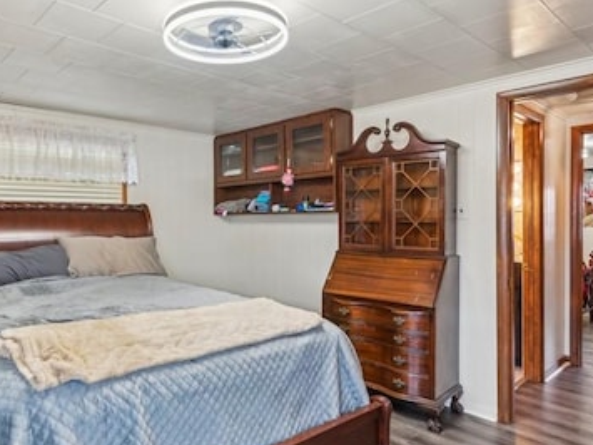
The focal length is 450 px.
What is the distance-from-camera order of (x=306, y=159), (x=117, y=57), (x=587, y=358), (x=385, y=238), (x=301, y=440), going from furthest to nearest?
(x=587, y=358)
(x=306, y=159)
(x=385, y=238)
(x=117, y=57)
(x=301, y=440)

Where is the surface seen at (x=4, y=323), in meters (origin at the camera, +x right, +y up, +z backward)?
(-1.31, -0.46, -1.82)

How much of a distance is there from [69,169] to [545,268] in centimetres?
402

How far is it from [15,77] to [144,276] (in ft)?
5.52

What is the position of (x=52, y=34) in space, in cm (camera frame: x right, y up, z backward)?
(-122, 94, -203)

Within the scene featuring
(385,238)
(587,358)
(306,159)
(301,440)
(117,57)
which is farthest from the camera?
(587,358)

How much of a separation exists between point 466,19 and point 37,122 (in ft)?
10.1

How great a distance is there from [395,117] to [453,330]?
165cm

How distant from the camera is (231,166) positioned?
4755 millimetres

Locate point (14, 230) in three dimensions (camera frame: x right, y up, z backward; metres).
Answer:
(-2.16, -0.06, -3.11)

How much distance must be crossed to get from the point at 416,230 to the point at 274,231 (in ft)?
5.01

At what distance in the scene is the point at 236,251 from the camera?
4873 mm

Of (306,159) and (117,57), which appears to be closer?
(117,57)

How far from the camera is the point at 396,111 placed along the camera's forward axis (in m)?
3.81

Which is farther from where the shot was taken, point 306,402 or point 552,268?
point 552,268

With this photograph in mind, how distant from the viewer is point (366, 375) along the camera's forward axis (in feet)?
11.0

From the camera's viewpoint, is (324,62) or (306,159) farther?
(306,159)

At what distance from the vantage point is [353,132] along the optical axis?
4.08 meters

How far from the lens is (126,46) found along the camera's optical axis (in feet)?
7.38

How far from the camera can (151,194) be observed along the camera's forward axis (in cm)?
423

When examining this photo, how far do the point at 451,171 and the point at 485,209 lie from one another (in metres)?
0.33

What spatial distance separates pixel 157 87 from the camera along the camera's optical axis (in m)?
3.02

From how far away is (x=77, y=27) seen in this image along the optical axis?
1986 mm
